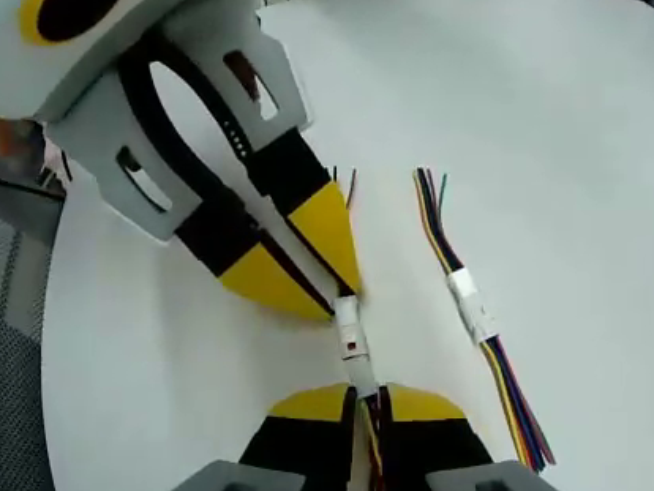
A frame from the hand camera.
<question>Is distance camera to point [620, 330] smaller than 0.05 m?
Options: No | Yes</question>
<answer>No</answer>
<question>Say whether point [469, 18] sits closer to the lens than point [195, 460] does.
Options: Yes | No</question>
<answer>No</answer>
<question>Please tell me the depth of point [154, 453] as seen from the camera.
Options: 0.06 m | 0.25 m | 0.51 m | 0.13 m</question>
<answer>0.13 m</answer>
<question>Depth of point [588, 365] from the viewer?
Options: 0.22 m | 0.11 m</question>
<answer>0.11 m</answer>
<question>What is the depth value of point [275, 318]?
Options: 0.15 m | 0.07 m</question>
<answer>0.15 m</answer>
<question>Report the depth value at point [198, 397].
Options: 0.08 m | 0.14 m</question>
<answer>0.14 m</answer>
